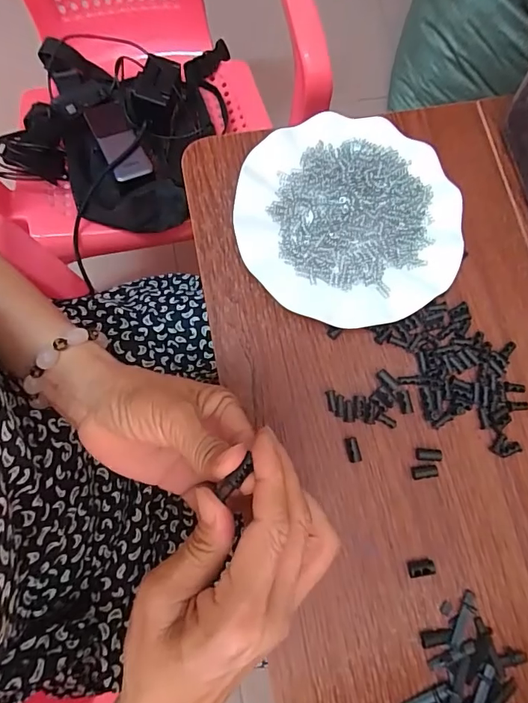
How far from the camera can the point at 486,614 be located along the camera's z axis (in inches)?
12.86

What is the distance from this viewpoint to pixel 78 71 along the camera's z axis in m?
0.63

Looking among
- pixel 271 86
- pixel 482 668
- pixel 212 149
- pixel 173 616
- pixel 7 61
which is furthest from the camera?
pixel 271 86

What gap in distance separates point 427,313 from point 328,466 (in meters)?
0.15

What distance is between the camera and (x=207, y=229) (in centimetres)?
37.4

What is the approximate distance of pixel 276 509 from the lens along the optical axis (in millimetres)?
213

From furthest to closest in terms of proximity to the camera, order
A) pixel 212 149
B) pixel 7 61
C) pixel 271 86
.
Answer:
pixel 271 86
pixel 7 61
pixel 212 149

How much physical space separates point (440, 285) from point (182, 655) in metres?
0.29

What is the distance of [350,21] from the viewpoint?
4.147ft

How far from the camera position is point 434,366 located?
352 mm

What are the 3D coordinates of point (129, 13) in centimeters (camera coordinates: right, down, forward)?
(-19.7, -49.7, 61.8)

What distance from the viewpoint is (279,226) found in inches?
14.35

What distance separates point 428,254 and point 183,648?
312 millimetres

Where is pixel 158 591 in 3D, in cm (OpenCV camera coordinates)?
(-4.9, 11.2, 21.8)

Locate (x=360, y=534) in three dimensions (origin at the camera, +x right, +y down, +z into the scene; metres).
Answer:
(0.074, 0.137, 0.339)

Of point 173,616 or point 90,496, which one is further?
point 90,496

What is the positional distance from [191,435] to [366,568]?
0.610 ft

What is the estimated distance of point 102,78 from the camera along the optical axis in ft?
2.10

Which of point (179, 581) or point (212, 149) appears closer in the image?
point (179, 581)

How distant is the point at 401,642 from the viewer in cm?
32.4

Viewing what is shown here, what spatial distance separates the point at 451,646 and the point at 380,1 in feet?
4.97

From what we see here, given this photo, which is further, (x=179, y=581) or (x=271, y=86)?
(x=271, y=86)

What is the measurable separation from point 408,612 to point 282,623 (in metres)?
0.16
